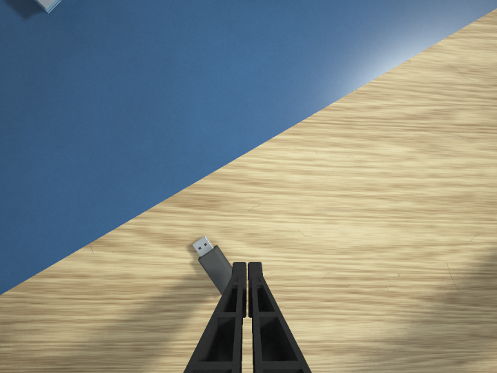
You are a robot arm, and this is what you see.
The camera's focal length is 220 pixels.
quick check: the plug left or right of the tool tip left
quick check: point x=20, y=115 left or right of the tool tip left
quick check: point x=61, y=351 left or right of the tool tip left
